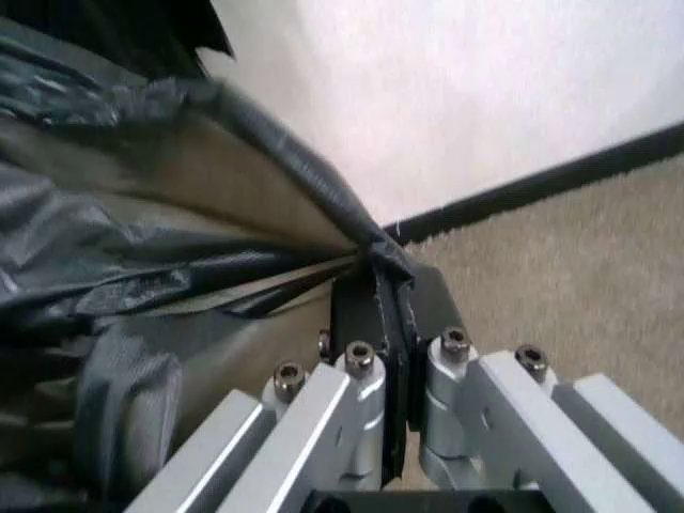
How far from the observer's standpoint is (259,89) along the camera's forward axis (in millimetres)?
406
